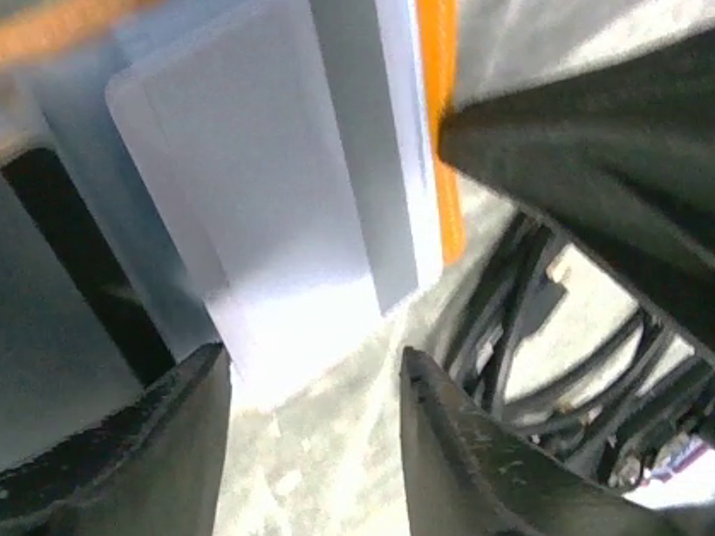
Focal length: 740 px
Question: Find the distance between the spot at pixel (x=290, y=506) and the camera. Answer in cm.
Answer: Around 23.0cm.

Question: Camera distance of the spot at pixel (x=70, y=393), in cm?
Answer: 11.7cm.

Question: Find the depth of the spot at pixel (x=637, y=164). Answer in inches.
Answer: Roughly 5.4in from the viewpoint.

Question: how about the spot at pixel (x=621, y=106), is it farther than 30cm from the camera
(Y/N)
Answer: N.

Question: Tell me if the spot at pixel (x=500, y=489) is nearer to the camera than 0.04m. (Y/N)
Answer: N.

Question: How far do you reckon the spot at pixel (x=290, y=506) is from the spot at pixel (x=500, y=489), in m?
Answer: Approximately 0.164m.

